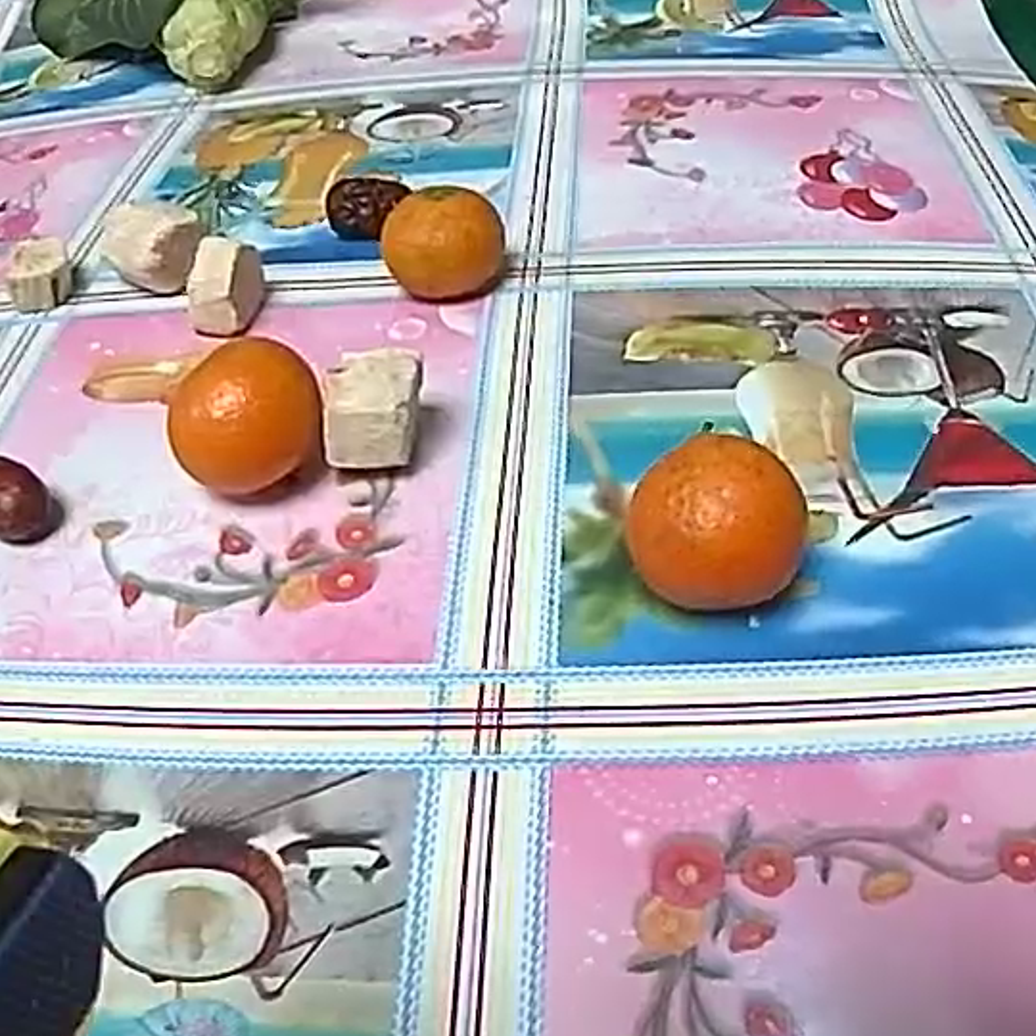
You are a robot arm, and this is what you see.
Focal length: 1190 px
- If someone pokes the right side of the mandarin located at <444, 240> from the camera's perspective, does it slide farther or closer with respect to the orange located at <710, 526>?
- Farther.
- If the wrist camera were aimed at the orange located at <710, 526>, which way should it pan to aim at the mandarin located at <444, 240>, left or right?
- Left.
